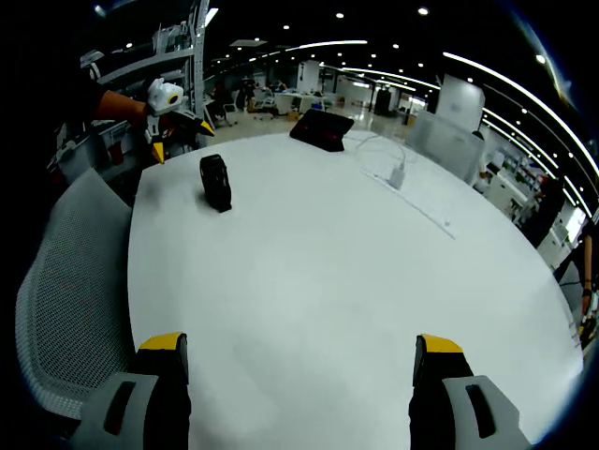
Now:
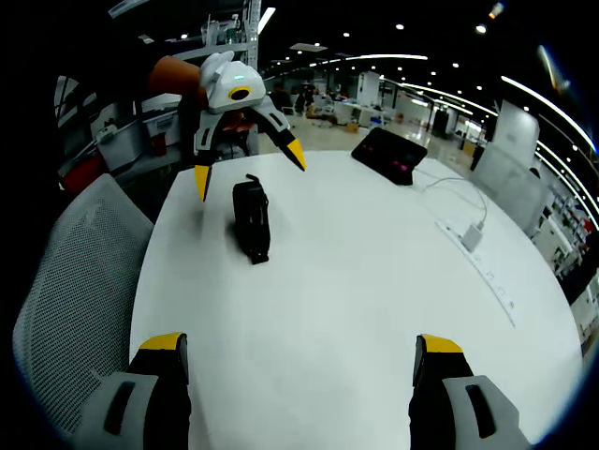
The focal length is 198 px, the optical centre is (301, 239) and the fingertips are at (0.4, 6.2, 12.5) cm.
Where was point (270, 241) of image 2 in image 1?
[231, 195]
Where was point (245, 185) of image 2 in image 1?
[209, 157]
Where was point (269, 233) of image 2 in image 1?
[230, 191]
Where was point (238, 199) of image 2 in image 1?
[204, 168]
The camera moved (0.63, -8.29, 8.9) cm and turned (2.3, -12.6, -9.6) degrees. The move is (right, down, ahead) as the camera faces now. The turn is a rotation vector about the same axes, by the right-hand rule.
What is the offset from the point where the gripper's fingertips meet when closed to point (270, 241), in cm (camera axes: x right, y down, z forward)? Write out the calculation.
Match in image 1: (231, 195)
Lens distortion: too large to triangulate
Estimated depth ≈ 27.3 cm
Right of the camera = (x − centre x) × depth / focal length = (270 − 301) × 27.3 / 198 = -4.3 cm
Down from the camera = (y − centre y) × depth / focal length = (241 − 239) × 27.3 / 198 = 0.3 cm
From the fingertips = (right, down, depth) − fingertips = (-4.3, 0.3, 27.3) − (0.4, 6.2, 12.5) = (-4.7, -5.9, 14.8) cm
Would closing now pinch that exact spot? no
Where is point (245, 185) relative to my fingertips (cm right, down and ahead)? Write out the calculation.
Match in image 1: (209, 157)
Lens distortion: too large to triangulate
Estimated depth ≈ 26.4 cm
Right of the camera ≈ -7.8 cm
Down from the camera ≈ -7.6 cm
From the fingertips = (right, down, depth) − fingertips = (-7.8, -7.6, 26.4) − (0.4, 6.2, 12.5) = (-8.2, -13.8, 13.9) cm
Would closing now pinch that exact spot? no
